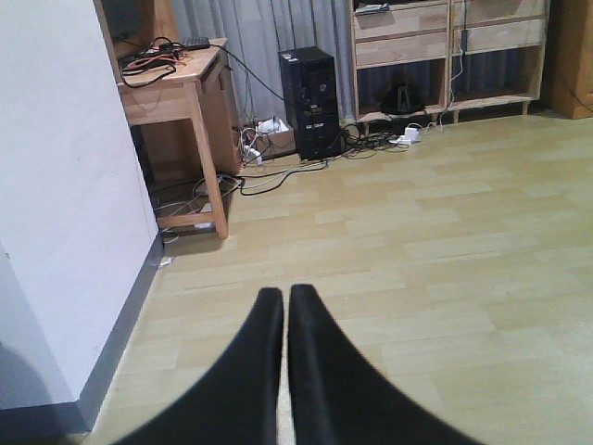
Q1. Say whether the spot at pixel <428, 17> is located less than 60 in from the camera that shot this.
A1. nope

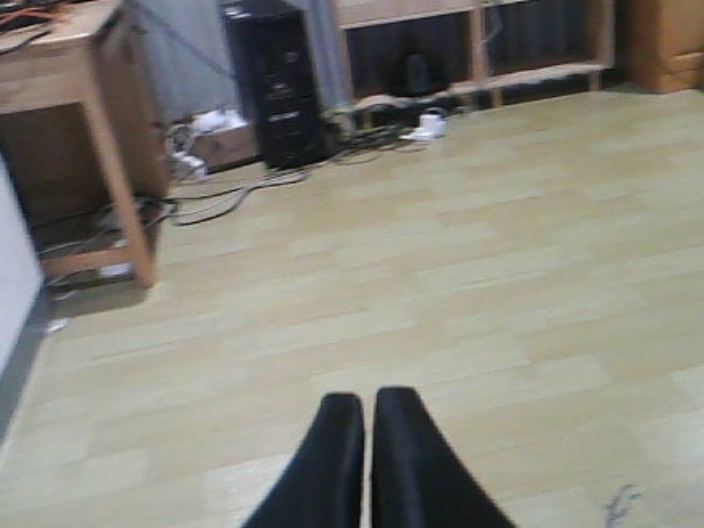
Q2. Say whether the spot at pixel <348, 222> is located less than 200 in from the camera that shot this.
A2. yep

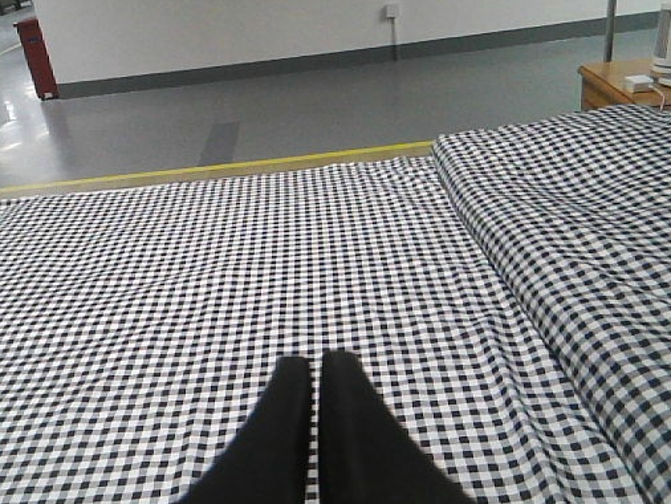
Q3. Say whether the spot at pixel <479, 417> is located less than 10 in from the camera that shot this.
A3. nope

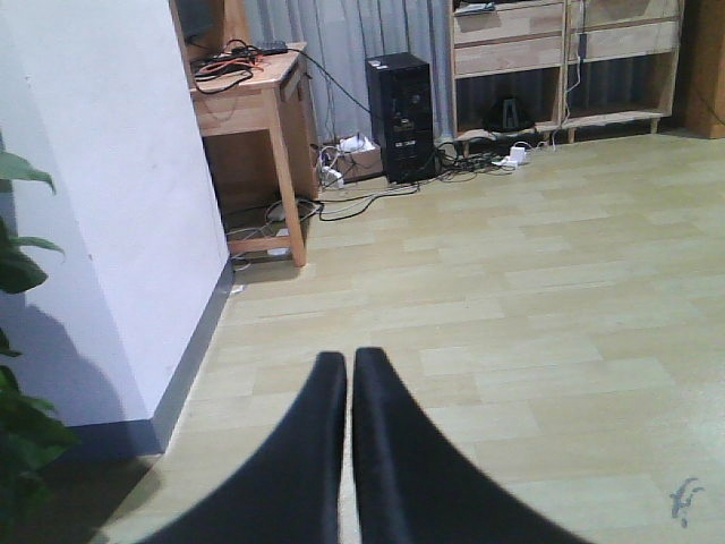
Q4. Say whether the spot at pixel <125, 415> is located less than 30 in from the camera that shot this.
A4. nope

